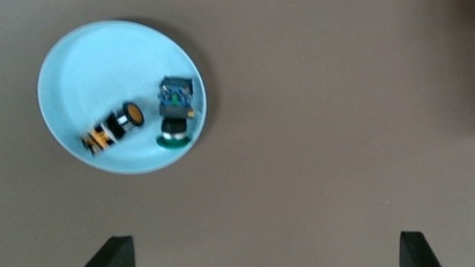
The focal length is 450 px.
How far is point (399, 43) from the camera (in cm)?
52.6
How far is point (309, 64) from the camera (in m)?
0.53
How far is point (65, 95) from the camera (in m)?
0.52
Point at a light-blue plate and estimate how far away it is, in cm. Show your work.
Location: (108, 64)
Opposite edges: (38, 97), (205, 97)
Size in pixels = 205 - 38 = 167 px
True size: about 18.7 cm
Distance = focal length * true size / size in pixels = 450 * 18.7 / 167 = 50.4 cm
